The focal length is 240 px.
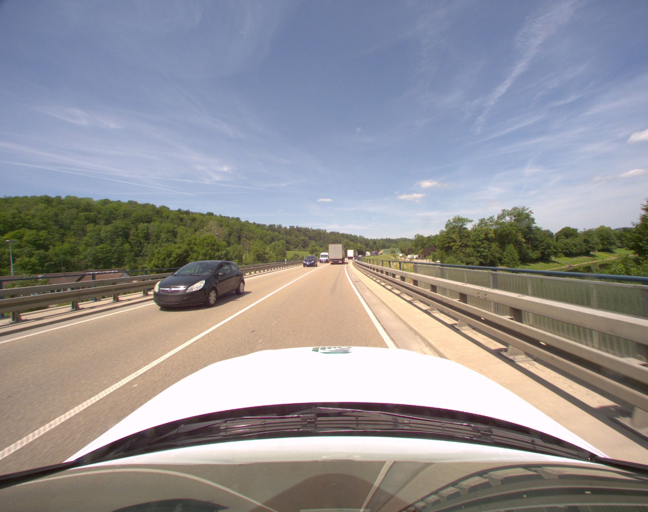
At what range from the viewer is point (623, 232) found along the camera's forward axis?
1862cm

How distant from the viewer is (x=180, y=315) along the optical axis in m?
6.28

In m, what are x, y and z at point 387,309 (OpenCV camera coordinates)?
(1.60, 1.48, 6.60)

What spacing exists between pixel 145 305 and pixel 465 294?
29.8 feet

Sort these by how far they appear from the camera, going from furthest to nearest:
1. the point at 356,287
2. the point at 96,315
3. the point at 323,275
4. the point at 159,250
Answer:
the point at 159,250, the point at 323,275, the point at 356,287, the point at 96,315

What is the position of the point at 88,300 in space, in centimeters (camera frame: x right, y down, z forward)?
(-858, 161, 866)

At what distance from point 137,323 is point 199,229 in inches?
2893

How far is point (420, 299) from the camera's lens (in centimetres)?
704

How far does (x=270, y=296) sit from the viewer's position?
9322 millimetres

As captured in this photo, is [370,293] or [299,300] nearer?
[299,300]

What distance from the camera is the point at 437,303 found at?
488cm

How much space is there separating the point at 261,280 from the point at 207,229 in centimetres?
6406

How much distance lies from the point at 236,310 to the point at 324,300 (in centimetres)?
286

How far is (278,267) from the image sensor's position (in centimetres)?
3353

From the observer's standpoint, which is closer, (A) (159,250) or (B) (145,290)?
(B) (145,290)

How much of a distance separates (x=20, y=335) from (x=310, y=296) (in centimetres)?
692

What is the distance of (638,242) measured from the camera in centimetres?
1621

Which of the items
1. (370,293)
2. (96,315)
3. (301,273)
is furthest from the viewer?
(301,273)

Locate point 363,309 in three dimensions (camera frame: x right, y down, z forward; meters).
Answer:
(0.99, 1.51, 6.78)

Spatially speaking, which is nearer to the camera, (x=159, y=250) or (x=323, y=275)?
(x=323, y=275)

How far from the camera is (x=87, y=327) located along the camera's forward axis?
5295mm

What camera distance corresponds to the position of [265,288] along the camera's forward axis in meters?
11.8

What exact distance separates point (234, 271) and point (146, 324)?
3.93 meters
